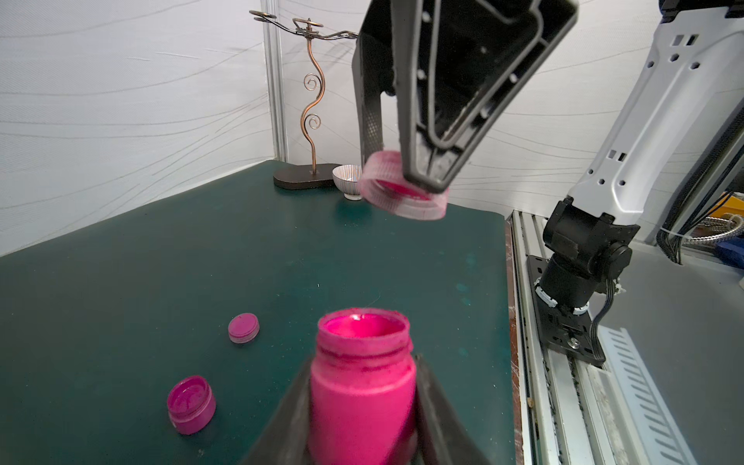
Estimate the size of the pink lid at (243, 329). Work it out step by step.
Physical size ≈ 3.3 cm
Opposite edges: (240, 314), (246, 342)
Size in pixels = sqrt((246 - 240)^2 + (342 - 314)^2) = 29 px
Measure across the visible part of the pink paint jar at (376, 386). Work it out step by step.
Physical size ≈ 3.0 cm
Opposite edges: (310, 386), (415, 387)
Size in pixels = sqrt((415 - 310)^2 + (387 - 386)^2) = 105 px
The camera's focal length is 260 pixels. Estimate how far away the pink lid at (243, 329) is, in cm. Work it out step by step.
Depth = focal length * physical size / size in pixels = 260 * 3.3 / 29 = 29.6 cm
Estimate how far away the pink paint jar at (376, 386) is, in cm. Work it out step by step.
Depth = focal length * physical size / size in pixels = 260 * 3.0 / 105 = 7.4 cm
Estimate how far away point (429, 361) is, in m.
0.302
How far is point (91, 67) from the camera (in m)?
0.430
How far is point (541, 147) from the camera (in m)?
0.592
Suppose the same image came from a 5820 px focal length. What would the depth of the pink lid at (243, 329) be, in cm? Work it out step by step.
Depth = focal length * physical size / size in pixels = 5820 * 3.3 / 29 = 662.3 cm
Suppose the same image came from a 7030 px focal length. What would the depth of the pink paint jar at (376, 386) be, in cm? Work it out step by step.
Depth = focal length * physical size / size in pixels = 7030 * 3.0 / 105 = 200.9 cm
